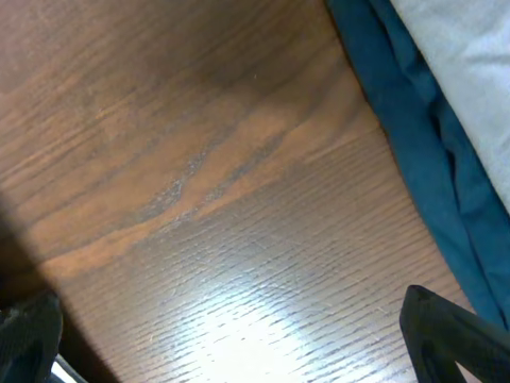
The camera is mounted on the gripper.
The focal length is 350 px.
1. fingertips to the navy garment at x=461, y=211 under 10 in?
yes
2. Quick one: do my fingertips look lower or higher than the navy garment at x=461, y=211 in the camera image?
lower
